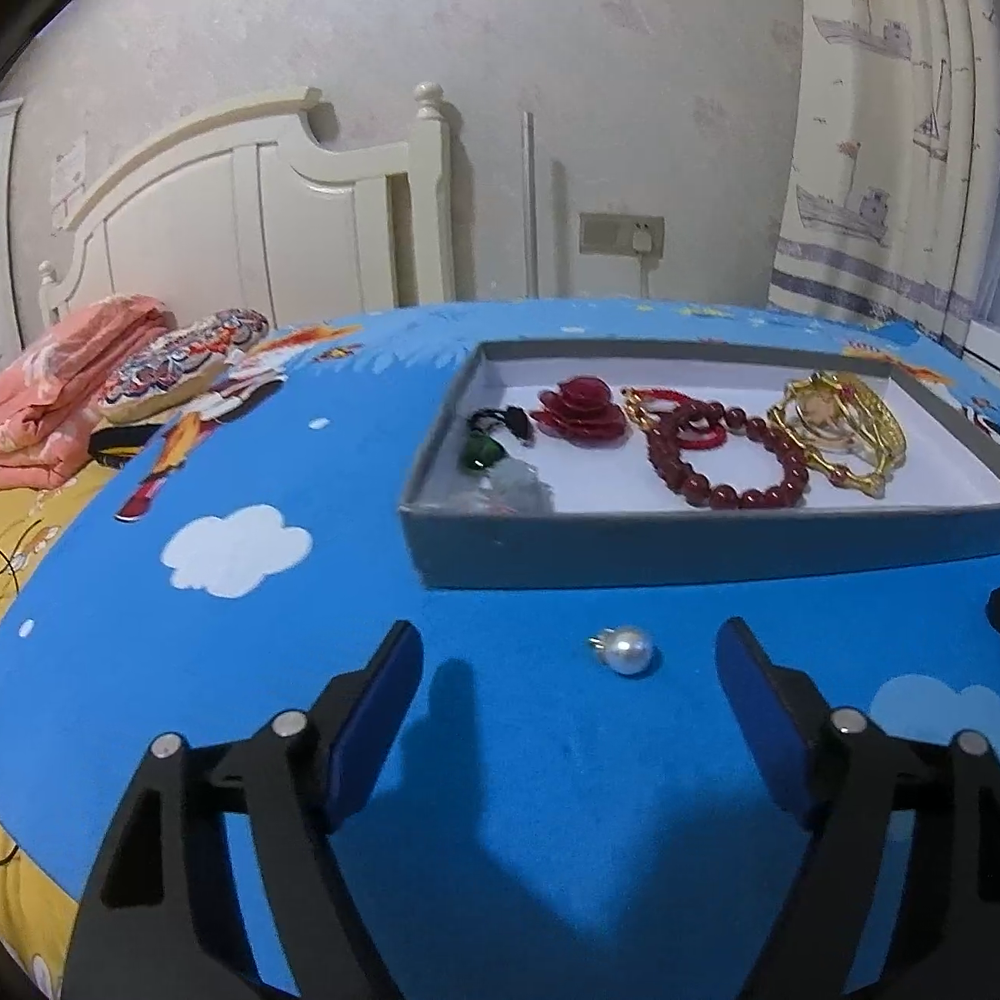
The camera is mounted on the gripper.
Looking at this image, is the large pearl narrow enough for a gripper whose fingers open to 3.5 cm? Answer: yes
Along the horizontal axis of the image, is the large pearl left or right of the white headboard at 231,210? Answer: right
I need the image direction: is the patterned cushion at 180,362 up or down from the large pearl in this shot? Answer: up
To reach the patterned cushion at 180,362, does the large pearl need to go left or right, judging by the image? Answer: left
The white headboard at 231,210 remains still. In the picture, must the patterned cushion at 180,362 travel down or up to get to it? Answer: up
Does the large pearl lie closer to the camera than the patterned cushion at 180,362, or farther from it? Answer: closer
